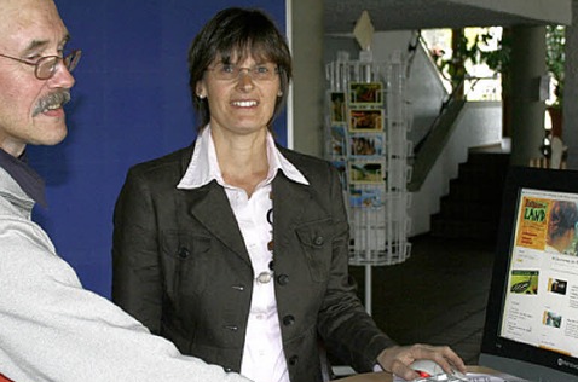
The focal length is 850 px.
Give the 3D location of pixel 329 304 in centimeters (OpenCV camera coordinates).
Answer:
(11, 31, 233)

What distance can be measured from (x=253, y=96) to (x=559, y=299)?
979 mm

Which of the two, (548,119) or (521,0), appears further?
(548,119)

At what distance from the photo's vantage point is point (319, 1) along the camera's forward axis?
4465 mm

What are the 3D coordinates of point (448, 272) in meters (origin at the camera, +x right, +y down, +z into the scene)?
(1.55, 0.80, 8.31)

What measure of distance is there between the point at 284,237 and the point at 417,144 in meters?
9.10

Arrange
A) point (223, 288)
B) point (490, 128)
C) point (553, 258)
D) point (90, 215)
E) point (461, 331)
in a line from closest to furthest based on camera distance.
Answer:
point (553, 258), point (223, 288), point (90, 215), point (461, 331), point (490, 128)

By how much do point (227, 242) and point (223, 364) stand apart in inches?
12.2

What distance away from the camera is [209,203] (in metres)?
2.24

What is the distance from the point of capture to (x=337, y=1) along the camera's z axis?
5.57 metres

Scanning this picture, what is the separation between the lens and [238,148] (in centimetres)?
235

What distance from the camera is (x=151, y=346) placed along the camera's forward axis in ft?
4.13

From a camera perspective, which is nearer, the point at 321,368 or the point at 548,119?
the point at 321,368

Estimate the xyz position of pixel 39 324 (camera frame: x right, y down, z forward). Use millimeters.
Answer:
(-352, 189, 1201)

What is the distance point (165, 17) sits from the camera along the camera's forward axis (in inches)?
160

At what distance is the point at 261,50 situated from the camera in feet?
7.61

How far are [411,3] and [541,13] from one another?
7.17 ft

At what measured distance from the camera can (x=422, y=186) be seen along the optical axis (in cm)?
1053

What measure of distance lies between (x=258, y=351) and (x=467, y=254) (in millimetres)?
7457

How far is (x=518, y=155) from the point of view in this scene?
840 centimetres

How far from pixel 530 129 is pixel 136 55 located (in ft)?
17.5

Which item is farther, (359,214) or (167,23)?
(359,214)

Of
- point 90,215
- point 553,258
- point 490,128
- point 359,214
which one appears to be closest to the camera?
point 553,258
